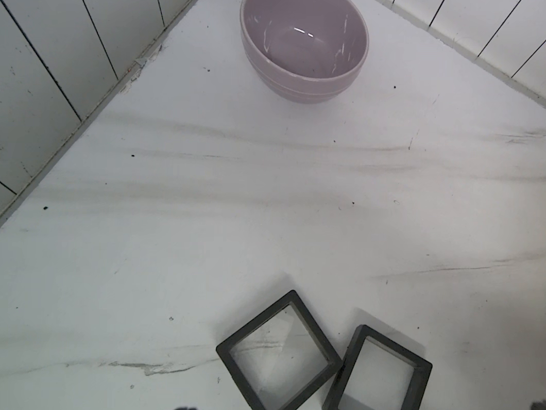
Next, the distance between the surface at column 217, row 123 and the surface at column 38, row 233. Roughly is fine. 15 centimeters
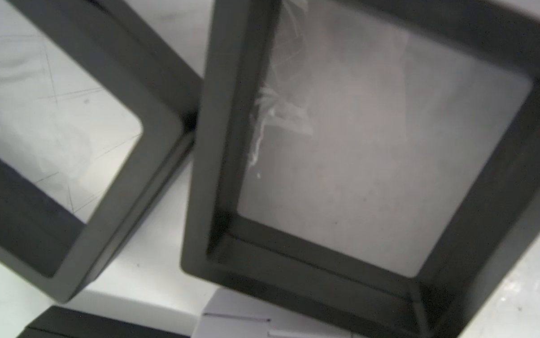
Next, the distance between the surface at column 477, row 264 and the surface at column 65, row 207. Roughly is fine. 11 centimeters
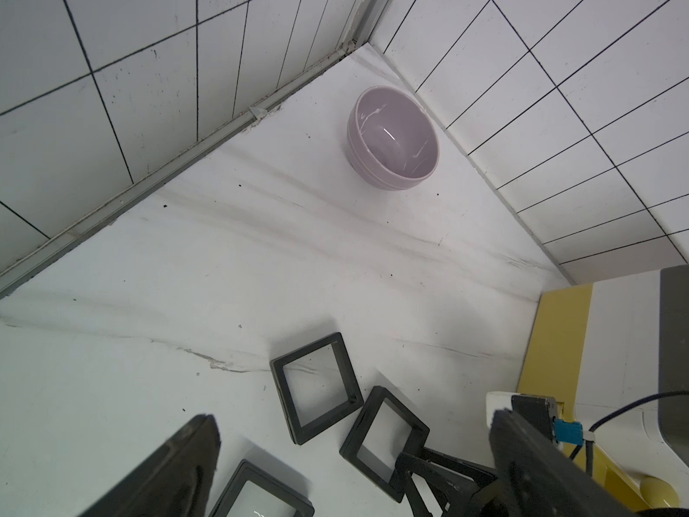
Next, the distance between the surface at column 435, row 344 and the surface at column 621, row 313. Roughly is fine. 23 centimeters
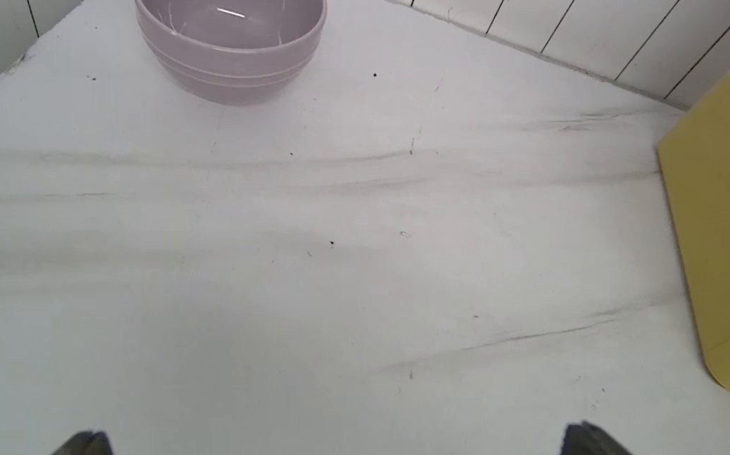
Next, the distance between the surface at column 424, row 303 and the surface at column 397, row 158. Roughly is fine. 9 centimeters
